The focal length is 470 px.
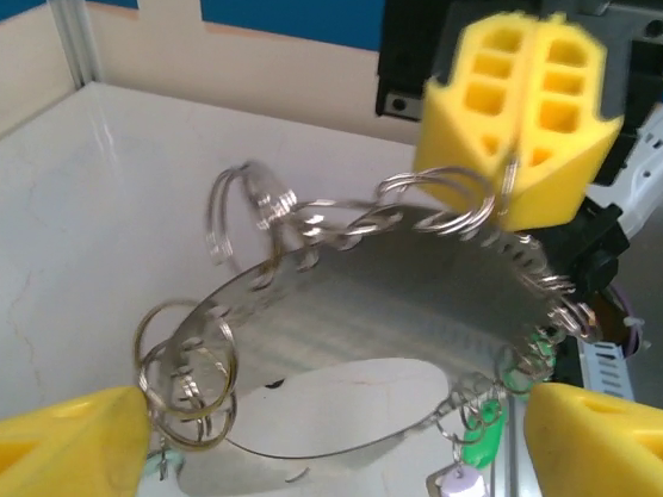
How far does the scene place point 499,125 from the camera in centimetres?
11.9

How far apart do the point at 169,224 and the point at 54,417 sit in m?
0.51

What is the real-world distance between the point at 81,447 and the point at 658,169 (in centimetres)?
44.1

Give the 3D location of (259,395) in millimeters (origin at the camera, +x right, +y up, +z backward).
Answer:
(-63, -129, -415)

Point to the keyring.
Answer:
(341, 306)

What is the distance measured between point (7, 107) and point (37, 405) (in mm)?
537

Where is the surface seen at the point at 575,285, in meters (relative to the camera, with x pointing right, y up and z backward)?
(0.210, -0.032, -0.404)

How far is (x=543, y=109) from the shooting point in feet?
0.40

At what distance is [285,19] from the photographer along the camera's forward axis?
2.250ft

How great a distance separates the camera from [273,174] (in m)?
0.65

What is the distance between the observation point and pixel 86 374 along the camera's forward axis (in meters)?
0.42

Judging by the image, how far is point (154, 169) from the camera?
2.104 feet

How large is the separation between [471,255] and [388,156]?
610 mm

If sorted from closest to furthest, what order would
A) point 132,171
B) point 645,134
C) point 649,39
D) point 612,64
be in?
point 612,64
point 649,39
point 645,134
point 132,171

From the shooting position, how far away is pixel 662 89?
0.16 meters

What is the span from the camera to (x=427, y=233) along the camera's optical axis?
0.10 m

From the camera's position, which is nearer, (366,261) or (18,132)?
(366,261)

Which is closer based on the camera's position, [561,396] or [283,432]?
[561,396]
